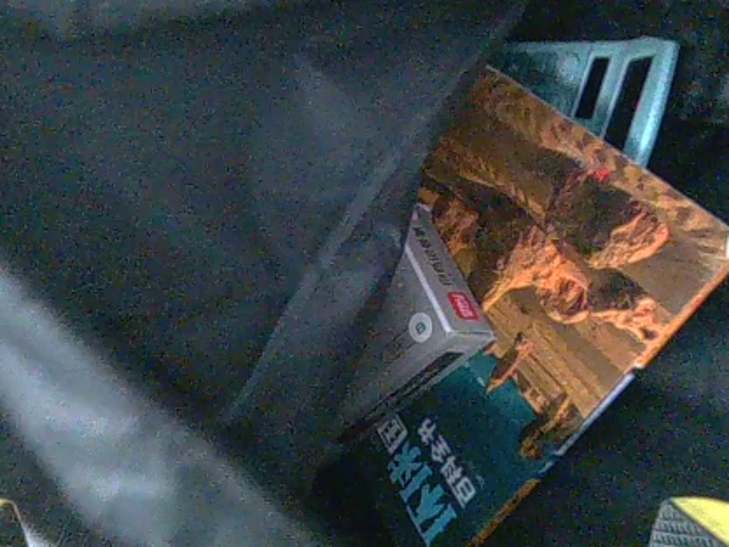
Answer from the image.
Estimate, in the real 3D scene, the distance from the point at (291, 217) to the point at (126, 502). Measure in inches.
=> 3.6 inches
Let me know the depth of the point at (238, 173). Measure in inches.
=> 7.7 inches
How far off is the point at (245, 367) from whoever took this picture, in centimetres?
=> 19.4 centimetres
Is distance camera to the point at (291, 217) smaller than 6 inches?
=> no
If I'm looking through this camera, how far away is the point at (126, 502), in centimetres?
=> 16.1 centimetres
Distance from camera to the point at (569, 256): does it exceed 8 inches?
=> yes
